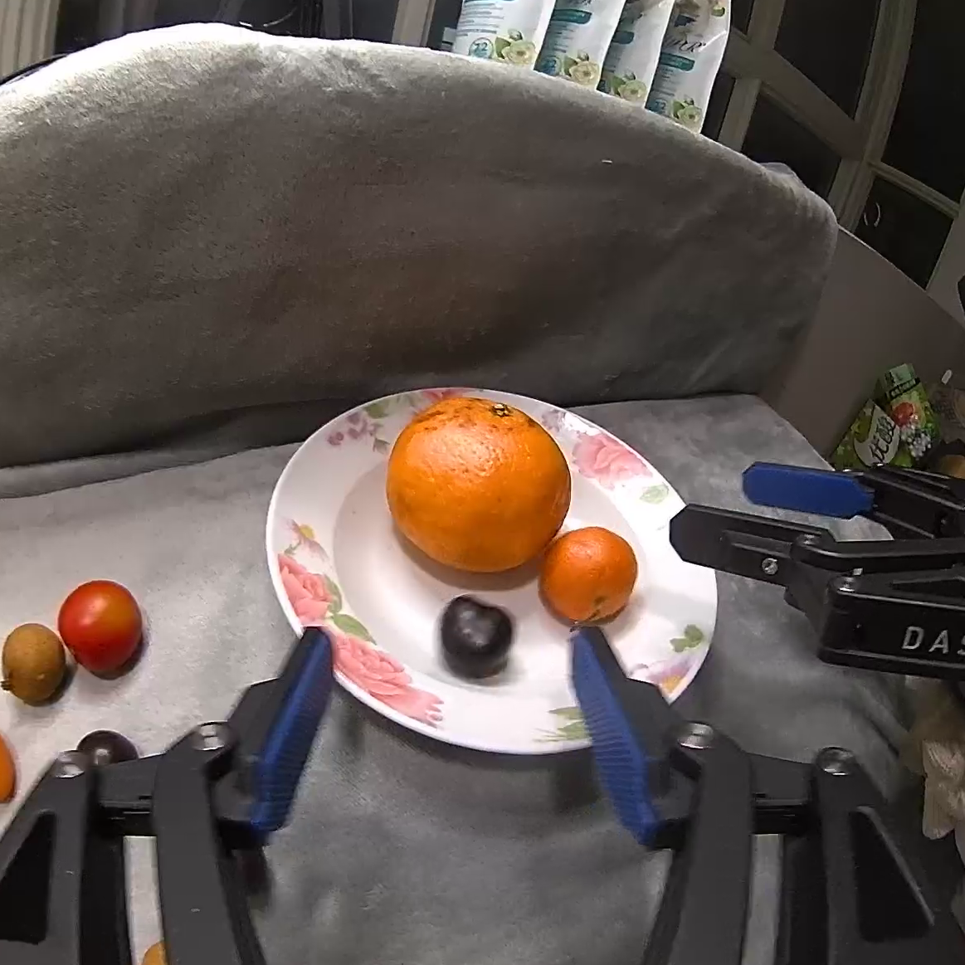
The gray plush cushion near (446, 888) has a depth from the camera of 12.3 cm.
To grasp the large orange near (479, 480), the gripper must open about 6.8 cm.
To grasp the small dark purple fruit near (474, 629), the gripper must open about 2.5 cm.
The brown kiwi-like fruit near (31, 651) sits 12.5 cm from the camera.
